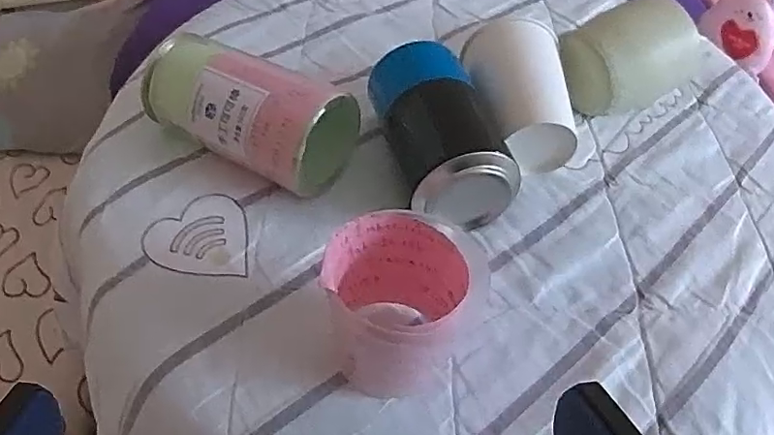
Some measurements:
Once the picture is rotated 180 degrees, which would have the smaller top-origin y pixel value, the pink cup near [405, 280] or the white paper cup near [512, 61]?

the pink cup

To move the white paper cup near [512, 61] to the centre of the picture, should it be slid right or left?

left

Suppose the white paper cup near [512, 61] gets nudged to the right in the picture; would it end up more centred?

no

